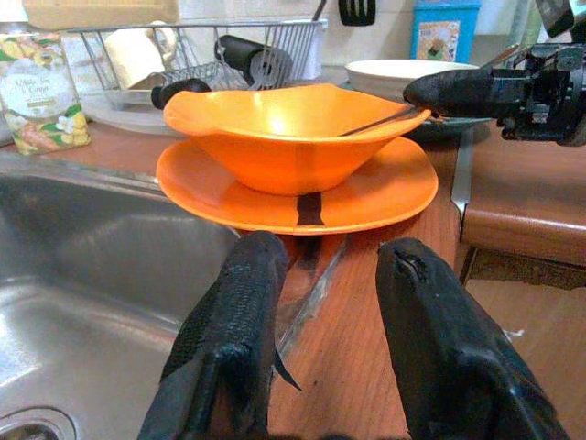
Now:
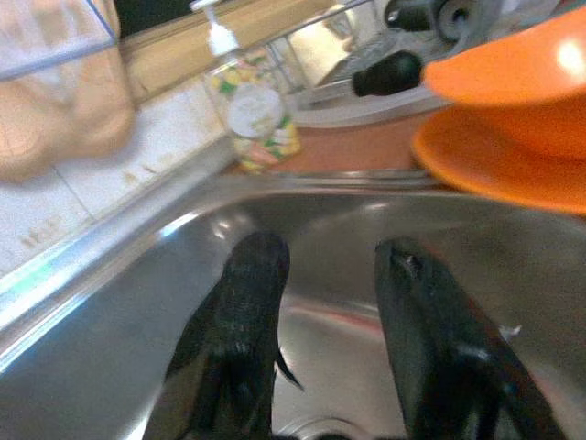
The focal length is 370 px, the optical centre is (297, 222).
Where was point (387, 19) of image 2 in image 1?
[216, 52]
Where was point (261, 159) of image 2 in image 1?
[37, 142]
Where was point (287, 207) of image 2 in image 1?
[45, 191]
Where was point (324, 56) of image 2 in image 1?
[141, 63]
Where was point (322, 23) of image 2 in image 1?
[145, 33]
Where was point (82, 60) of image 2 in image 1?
out of view
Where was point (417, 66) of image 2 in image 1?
hidden
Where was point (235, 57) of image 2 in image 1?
[19, 30]
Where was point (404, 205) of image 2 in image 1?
[142, 204]
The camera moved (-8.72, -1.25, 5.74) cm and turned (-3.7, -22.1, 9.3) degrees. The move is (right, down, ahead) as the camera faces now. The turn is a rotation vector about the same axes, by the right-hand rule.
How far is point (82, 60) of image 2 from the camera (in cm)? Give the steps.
In image 1: out of view, so can't triangulate
Estimated depth ~ 35.1 cm
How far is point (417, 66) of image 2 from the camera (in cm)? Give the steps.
In image 1: hidden, so can't triangulate
Estimated depth ~ 38.1 cm
